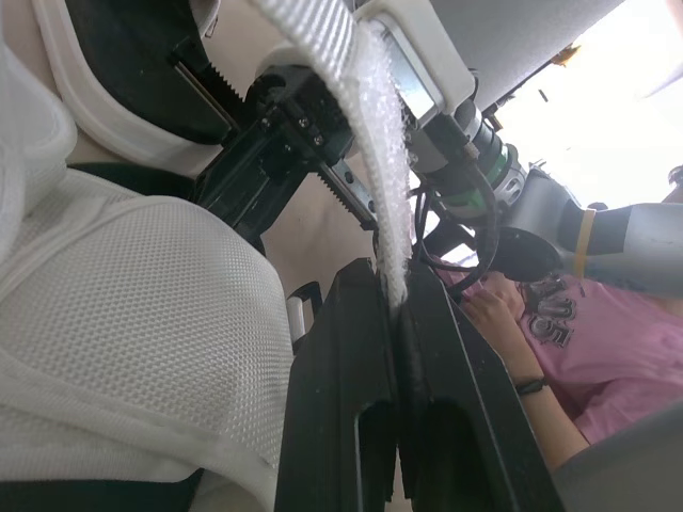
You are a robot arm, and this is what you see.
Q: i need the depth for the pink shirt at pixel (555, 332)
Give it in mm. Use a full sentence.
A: Looking through the camera, the pink shirt at pixel (555, 332) is about 843 mm away.
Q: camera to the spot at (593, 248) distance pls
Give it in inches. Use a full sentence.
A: The z-distance from the camera to the spot at (593, 248) is 11.6 in.
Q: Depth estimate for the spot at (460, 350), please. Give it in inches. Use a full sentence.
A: The distance from the camera to the spot at (460, 350) is 2.5 in.
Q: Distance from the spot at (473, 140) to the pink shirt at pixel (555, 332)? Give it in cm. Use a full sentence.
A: The straight-line distance between the pink shirt at pixel (555, 332) and the spot at (473, 140) is 69.9 cm.
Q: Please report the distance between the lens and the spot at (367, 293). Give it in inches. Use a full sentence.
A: The distance between the lens and the spot at (367, 293) is 2.8 in.
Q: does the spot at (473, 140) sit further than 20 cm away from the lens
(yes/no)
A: yes
